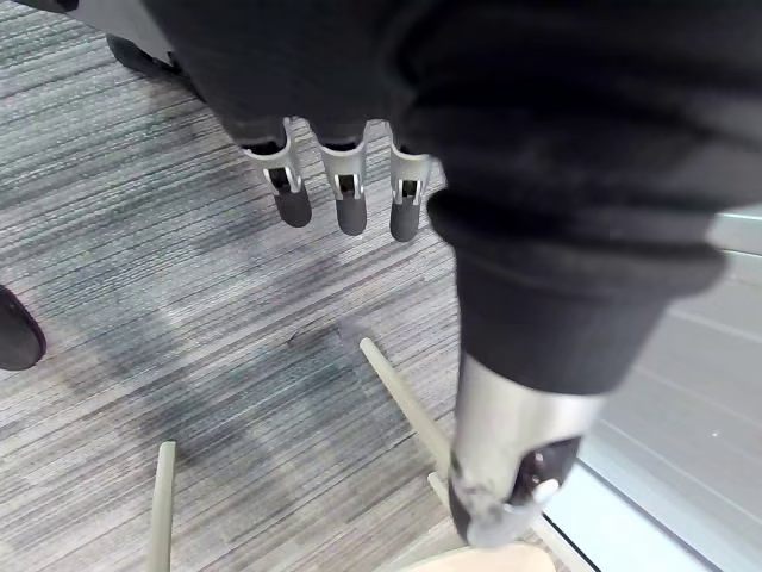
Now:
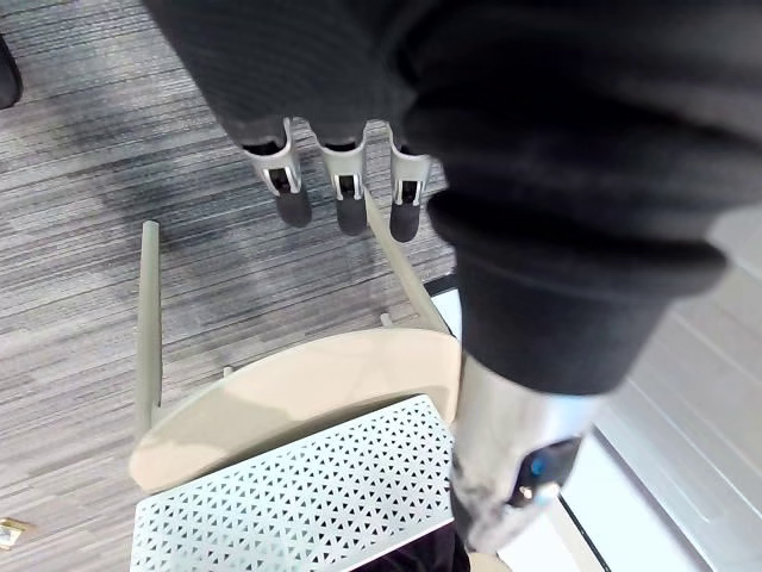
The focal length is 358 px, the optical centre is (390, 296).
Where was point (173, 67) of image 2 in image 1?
[181, 296]
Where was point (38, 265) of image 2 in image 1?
[54, 516]
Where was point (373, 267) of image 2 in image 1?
[406, 425]
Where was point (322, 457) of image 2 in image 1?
out of view
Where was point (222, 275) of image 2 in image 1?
[245, 479]
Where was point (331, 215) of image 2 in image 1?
[351, 384]
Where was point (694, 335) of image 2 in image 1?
out of view
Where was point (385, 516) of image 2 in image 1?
out of view
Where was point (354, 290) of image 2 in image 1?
[391, 455]
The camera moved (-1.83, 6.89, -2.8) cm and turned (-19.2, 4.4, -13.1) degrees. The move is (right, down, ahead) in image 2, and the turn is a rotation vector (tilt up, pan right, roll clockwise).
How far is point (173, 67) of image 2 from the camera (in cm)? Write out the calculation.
Same point in image 1: (181, 296)
Lens distortion: small
With the camera's turn undone = (181, 296) rotated by (19.2, -4.4, 13.1) degrees = (143, 109)
Shift in y = 109 - 67 = 42 px
Pixels from centre = 109 - 296 = -187 px
Depth = (focal length * move down - pixels from centre * move ahead) / shift = (358 * 6.89 - (-187) * (-2.8)) / 42 = (2466.62 - 523.6) / 42 = 1943.02 / 42 = 46.3 cm
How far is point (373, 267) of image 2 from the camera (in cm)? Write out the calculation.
Same point in image 1: (406, 425)
Lens distortion: small
With the camera's turn undone = (406, 425) rotated by (19.2, -4.4, 13.1) degrees = (364, 298)
Shift in y = 298 - 267 = 31 px
Pixels from centre = 298 - 296 = 2 px
Depth = (focal length * move down - pixels from centre * move ahead) / shift = (358 * 6.89 - 2 * (-2.8)) / 31 = (2466.62 - (-5.6)) / 31 = 2472.22 / 31 = 79.7 cm
